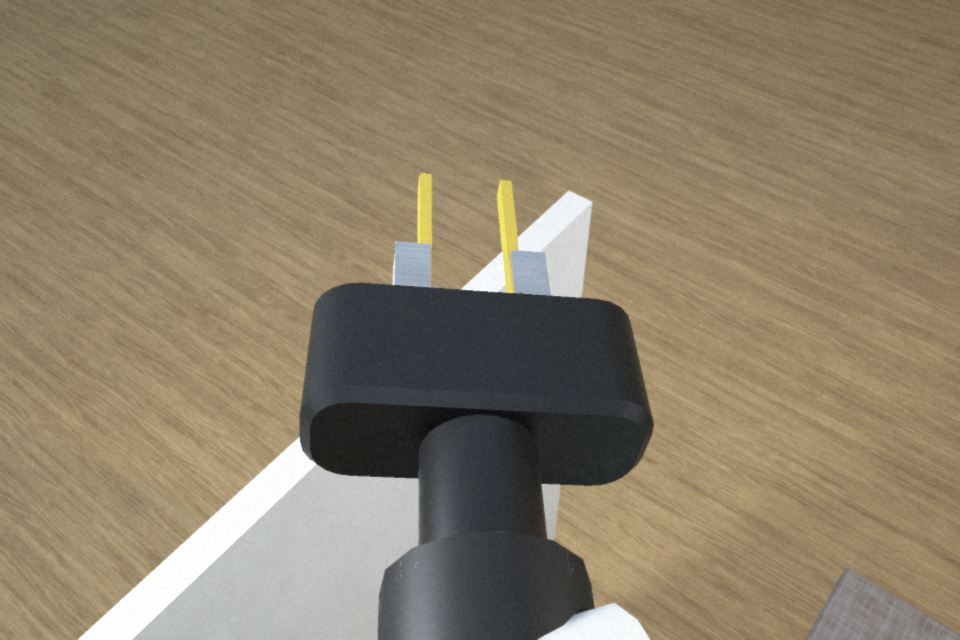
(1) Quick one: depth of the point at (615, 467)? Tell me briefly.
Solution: Depth: 0.35 m.
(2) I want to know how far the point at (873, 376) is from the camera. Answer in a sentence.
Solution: It's about 1.62 m away.
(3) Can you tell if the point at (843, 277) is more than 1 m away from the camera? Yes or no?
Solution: yes
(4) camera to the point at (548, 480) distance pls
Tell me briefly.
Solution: About 0.36 m from the camera.
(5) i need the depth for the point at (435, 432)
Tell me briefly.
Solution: About 0.33 m from the camera.
